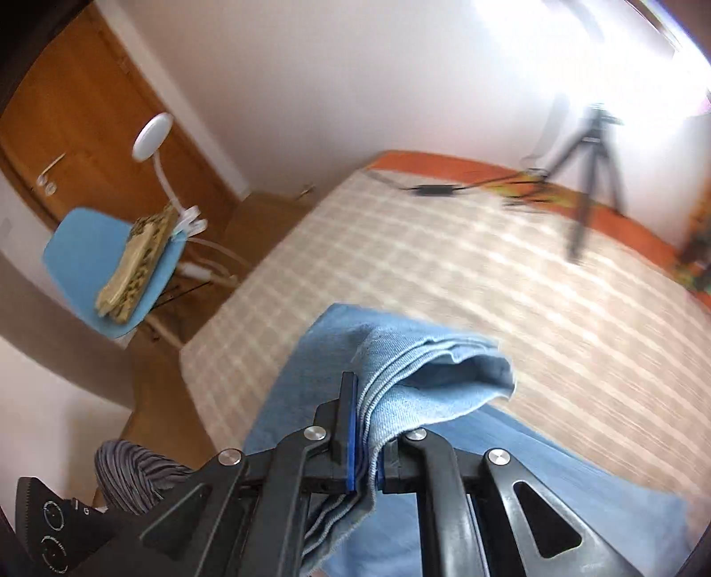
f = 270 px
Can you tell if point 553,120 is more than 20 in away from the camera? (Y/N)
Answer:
N.
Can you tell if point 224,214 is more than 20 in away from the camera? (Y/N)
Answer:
Y.
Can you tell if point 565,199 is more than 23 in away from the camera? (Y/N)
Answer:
N.
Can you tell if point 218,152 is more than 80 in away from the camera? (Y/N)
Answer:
N.
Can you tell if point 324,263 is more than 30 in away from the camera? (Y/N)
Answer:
N.
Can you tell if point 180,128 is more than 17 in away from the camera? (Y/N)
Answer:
Y.
